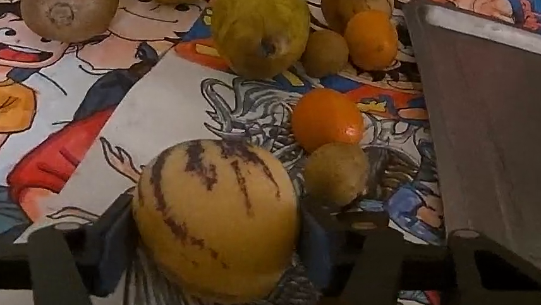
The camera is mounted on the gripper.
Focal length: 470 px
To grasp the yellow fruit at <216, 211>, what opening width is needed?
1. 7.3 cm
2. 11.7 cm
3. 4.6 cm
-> 3
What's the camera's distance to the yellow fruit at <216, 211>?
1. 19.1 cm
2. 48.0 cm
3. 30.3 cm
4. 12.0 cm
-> 4
